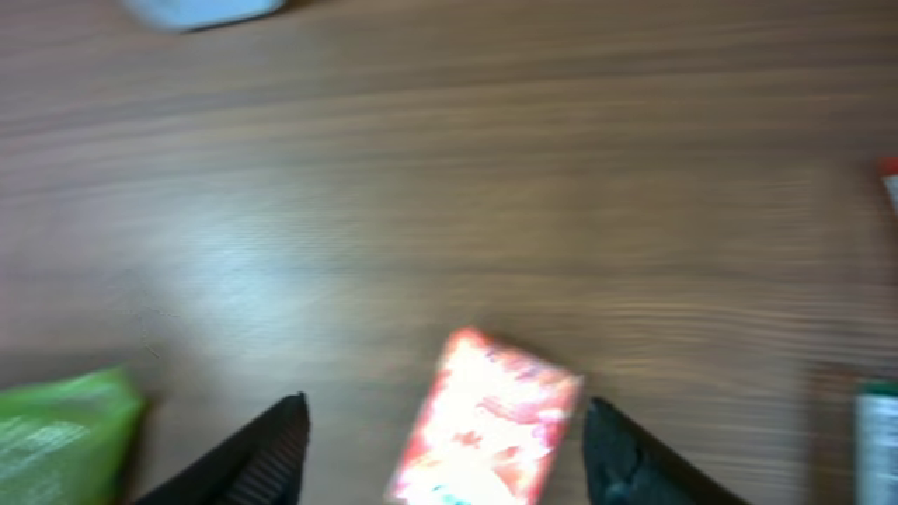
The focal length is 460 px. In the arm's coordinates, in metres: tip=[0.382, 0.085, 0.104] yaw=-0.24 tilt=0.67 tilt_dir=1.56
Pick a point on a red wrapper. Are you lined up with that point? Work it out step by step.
Red wrapper: at (487, 434)
Spot straight below the gripper: (482, 390)
Error right in the image ≈ 0.002 m
Error up in the image ≈ -0.016 m
Image right, in the arm's axes = (cos(yaw), sin(yaw)) = (cos(-0.24), sin(-0.24)) = (0.971, -0.238)
Image up, in the arm's axes = (-sin(yaw), cos(yaw)) = (0.238, 0.971)
Move = error right * image right + error up * image up = 0.002 * (0.971, -0.238) + (-0.016) * (0.238, 0.971) = (-0.002, -0.016) m
New position = tip + move = (0.382, 0.085) + (-0.002, -0.016) = (0.380, 0.069) m
Distance to move = sqrt((-0.002)^2 + (-0.016)^2) = 0.016 m
Lined up (within 0.02 m)? 0.016 < 0.02, so yes
